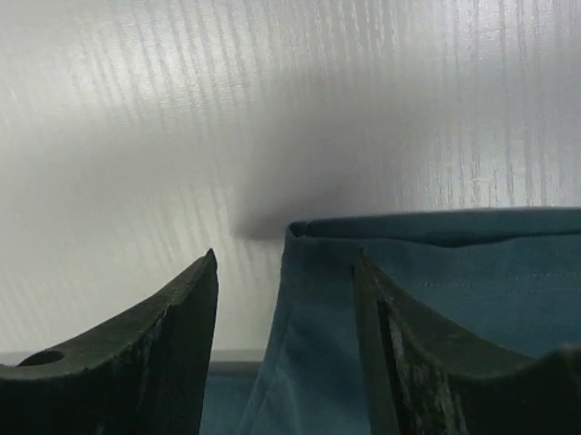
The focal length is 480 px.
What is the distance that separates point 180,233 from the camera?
0.172m

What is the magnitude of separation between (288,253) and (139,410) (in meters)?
0.093

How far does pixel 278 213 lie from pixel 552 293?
98 millimetres

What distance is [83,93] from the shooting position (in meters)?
0.156

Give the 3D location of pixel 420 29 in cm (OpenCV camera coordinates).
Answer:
(3.8, -5.5, 13.5)

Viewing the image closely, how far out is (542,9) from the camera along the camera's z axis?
0.421ft

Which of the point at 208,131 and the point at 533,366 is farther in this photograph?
the point at 208,131

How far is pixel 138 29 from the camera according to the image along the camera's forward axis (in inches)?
5.74

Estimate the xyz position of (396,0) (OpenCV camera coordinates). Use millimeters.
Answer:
(30, -62, 133)

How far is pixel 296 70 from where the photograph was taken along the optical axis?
5.68 inches

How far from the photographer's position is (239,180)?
0.528 ft

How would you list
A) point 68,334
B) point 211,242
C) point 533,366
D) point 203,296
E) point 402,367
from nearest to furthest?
point 533,366, point 402,367, point 203,296, point 211,242, point 68,334

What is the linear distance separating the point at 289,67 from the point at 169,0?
4.1 centimetres

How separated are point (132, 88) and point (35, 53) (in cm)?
3.3

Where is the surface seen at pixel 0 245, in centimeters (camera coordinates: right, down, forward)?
(-11.2, 1.1, 18.5)

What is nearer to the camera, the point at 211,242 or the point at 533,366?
the point at 533,366

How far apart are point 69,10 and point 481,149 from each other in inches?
5.33

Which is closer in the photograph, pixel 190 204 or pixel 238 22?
pixel 238 22

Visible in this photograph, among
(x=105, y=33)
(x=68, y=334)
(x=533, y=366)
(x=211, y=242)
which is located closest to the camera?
(x=533, y=366)

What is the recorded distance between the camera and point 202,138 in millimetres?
157

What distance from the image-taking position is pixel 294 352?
18.1 cm

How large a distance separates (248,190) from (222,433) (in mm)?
107

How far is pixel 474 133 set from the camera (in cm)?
14.4
